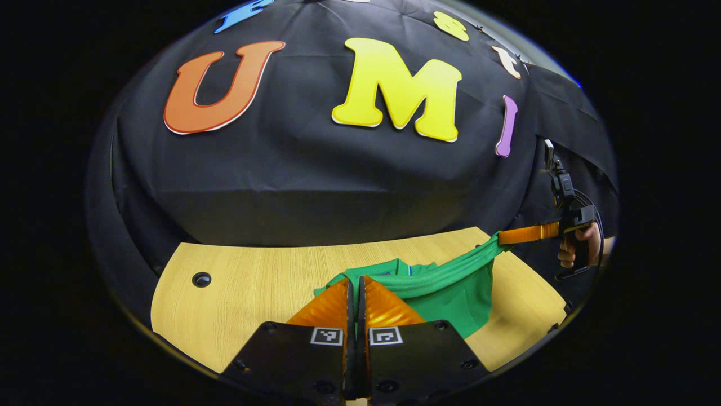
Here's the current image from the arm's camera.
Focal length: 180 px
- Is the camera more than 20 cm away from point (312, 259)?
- yep
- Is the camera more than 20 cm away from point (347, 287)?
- nope
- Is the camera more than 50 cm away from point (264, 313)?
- nope
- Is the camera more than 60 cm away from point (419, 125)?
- nope
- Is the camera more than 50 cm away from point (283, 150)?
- nope
